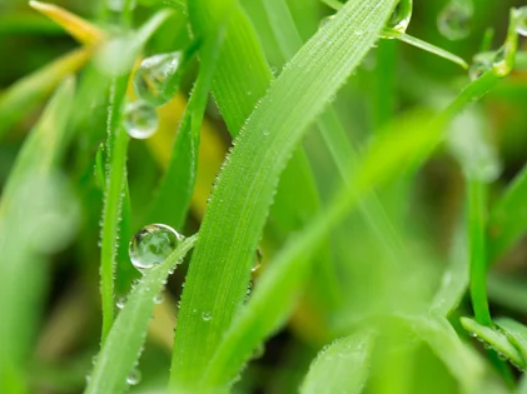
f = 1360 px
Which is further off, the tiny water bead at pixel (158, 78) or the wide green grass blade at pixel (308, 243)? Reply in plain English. My answer is the tiny water bead.
